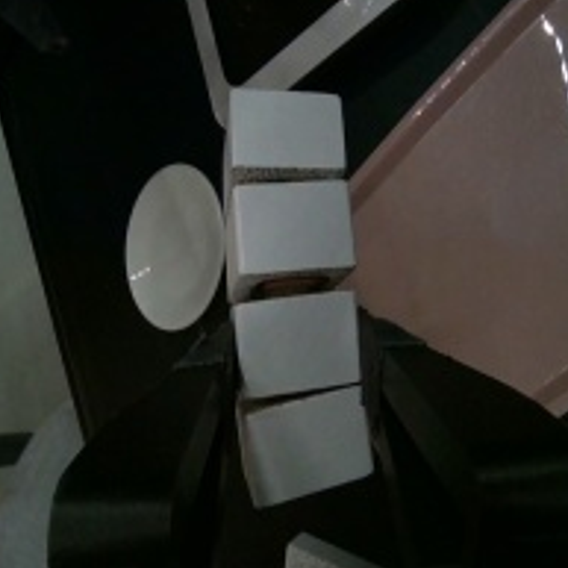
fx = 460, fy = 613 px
**Give the depth of the white sushi roll at (289,351) relative to the camera. I need it in millimeters. Digits only.**
131

**Relative to the point at (254,345), how far back does the point at (139,207) sit? I need it in millimeters. Digits only.**
272

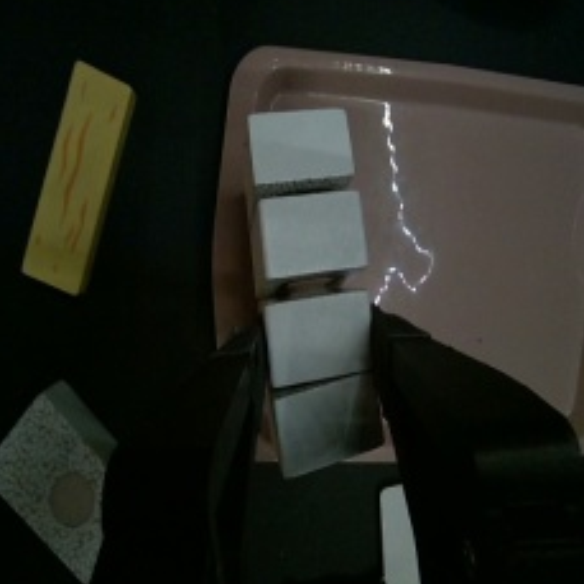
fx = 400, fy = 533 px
**Give the depth of the white sushi roll at (317,337) relative to the camera. I need it in millimeters. Digits only.**
129

